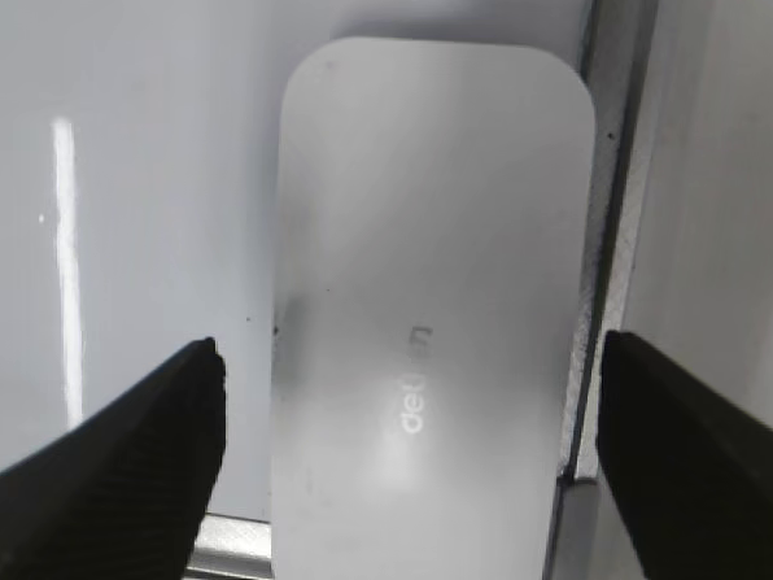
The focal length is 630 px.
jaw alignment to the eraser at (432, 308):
right 0.5 cm and up 0.4 cm
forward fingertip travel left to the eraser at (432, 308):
1.9 cm
